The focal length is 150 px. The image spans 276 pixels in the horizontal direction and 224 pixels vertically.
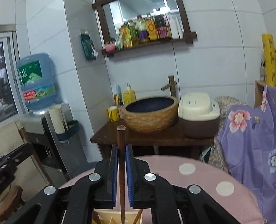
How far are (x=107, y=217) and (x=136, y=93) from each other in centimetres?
105.5

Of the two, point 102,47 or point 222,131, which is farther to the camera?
point 102,47

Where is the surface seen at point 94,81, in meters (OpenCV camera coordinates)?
(-0.327, -0.236, 1.045)

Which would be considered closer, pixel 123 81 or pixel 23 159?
pixel 23 159

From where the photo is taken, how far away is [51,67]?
2.971 ft

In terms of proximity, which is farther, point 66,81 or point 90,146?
point 90,146

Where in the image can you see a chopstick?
[121, 172]

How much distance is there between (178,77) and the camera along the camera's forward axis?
42.77 inches

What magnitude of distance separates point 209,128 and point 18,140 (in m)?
1.294

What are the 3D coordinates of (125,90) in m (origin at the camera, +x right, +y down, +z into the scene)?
(-0.104, -0.189, 1.247)

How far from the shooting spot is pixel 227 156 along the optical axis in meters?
0.630

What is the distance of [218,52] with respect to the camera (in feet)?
3.005

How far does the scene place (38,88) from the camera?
76.4 cm

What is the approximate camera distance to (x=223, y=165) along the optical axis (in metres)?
0.670

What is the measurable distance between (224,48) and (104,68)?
3.295 ft

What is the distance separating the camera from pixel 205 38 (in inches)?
35.69

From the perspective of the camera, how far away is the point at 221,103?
857mm

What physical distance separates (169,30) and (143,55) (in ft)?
1.011
